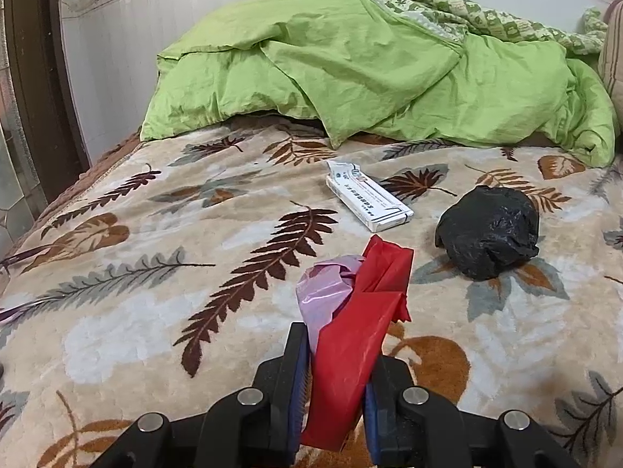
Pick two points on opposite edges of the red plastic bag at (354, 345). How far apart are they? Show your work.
Real size ≈ 1.9 cm
Edge pixels: (321, 328), (377, 357)
Size in the image = √((377 − 321)² + (357 − 328)²) = 63 px
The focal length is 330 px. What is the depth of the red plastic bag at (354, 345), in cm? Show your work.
Depth = focal length × real size / size in the image = 330 × 1.9 / 63 = 10.0 cm
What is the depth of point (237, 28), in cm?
53.1
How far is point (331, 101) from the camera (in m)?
0.52
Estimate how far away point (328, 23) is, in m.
0.50
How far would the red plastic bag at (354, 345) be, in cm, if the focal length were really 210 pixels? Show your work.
Depth = focal length × real size / size in the image = 210 × 1.9 / 63 = 6.3 cm
